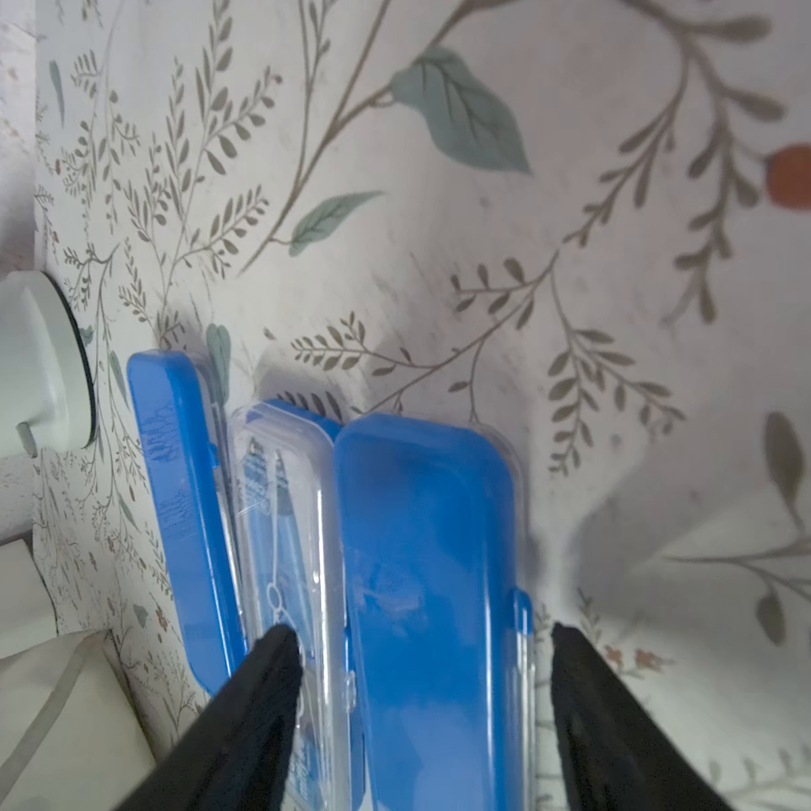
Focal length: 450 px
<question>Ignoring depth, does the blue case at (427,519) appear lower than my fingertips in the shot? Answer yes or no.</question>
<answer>No.</answer>
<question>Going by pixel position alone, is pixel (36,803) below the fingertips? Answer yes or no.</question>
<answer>Yes.</answer>
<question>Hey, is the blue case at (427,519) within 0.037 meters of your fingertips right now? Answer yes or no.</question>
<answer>Yes.</answer>
